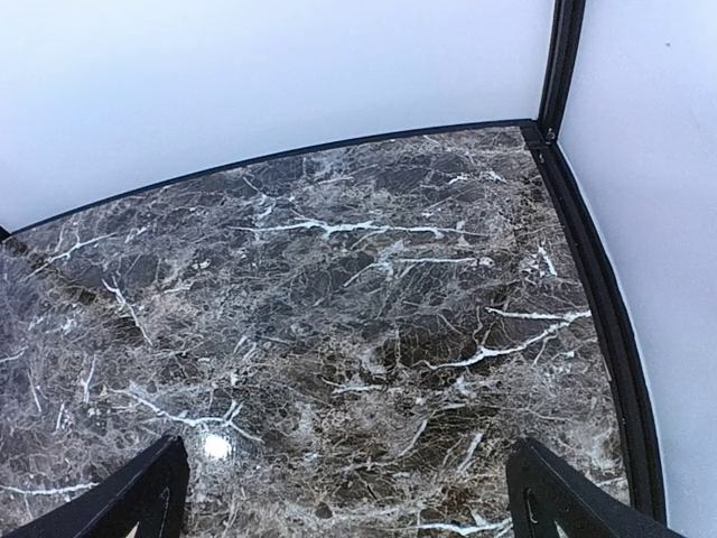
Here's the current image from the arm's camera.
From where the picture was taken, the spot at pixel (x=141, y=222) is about 0.553 m away.
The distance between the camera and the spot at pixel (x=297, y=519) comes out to 0.310 m.
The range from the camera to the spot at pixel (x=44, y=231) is 0.625 m.
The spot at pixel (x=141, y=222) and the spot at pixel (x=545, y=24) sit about 0.659 m from each other.
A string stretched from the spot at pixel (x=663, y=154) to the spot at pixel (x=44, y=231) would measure 1.010 m.
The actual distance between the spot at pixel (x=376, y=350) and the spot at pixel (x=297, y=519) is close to 0.188 m.
